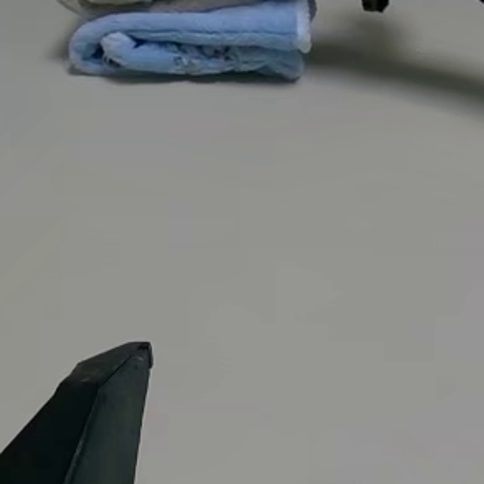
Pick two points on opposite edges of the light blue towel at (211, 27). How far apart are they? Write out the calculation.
Real size ≈ 14.7 cm
Endpoints: (80, 27), (309, 27)
Size in the image = 309 - 80 = 229 px
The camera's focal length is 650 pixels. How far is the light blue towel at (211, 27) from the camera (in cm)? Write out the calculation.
Distance from the camera = focal length * real size / size in the image = 650 * 14.7 / 229 = 41.7 cm
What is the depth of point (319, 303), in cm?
26.4
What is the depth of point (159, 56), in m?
0.415
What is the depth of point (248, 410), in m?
0.218
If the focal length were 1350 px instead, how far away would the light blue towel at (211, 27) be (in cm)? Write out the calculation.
Distance from the camera = focal length * real size / size in the image = 1350 * 14.7 / 229 = 86.7 cm
